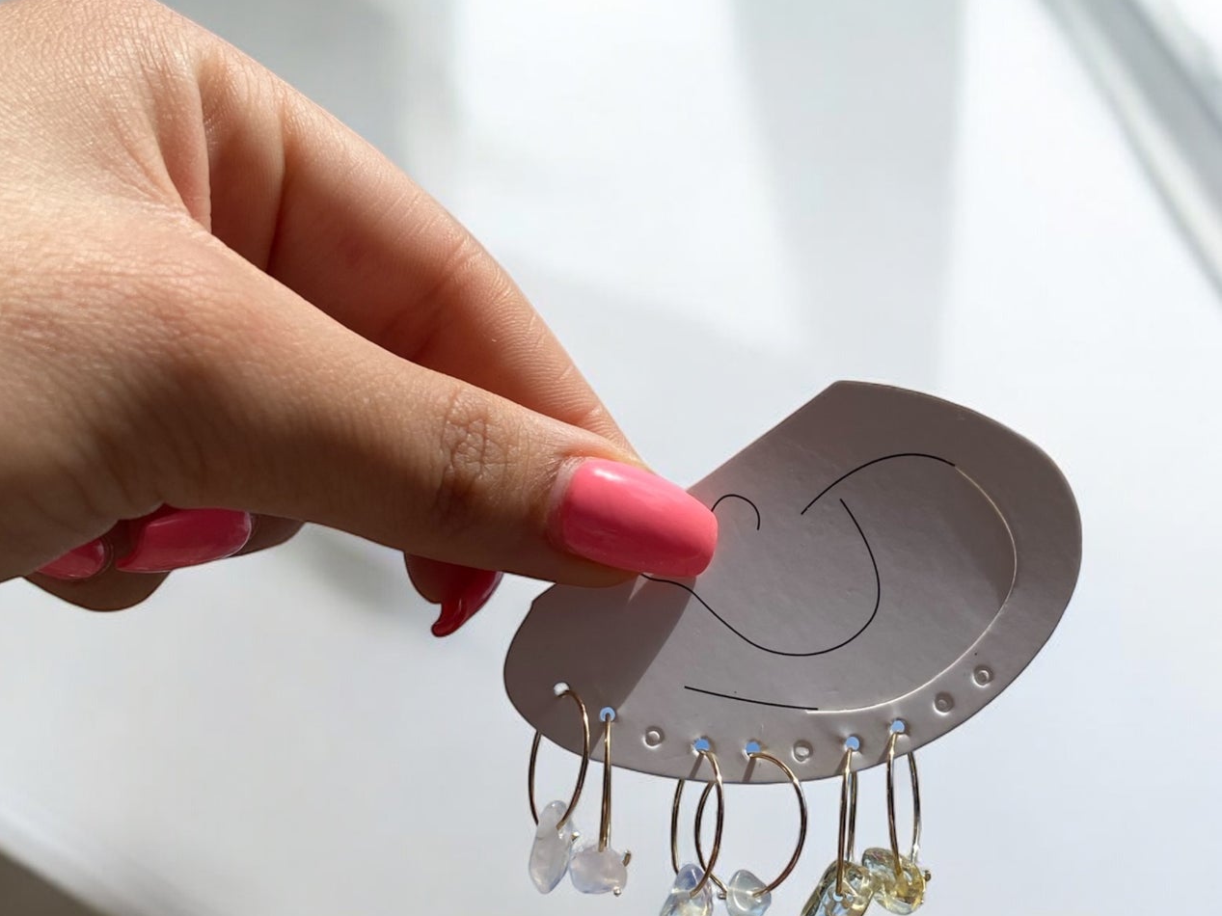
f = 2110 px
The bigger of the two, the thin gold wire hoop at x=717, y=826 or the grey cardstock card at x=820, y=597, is the grey cardstock card.
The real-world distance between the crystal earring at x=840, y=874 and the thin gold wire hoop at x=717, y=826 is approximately two centimetres.
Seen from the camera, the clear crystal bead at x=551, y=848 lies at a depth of twenty-three centimetres.
